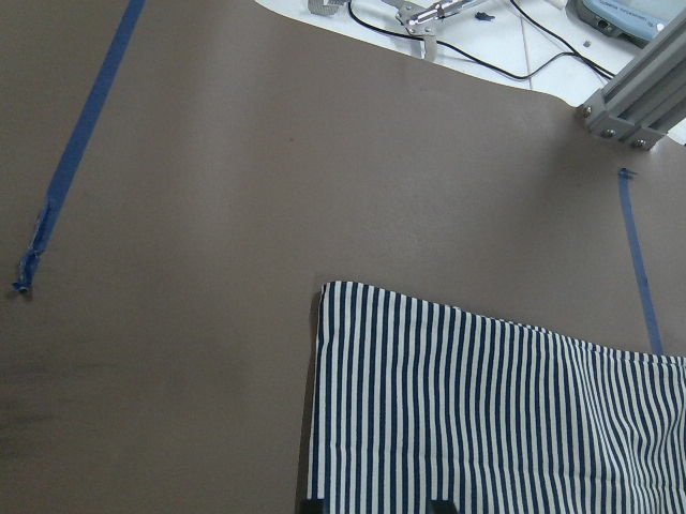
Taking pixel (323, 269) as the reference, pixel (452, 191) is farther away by 0.06 m.
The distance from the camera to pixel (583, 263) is 0.36 m.
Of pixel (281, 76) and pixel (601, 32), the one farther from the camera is pixel (601, 32).
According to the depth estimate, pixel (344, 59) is 0.38 m from the camera.
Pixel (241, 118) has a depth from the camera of 0.33 m.
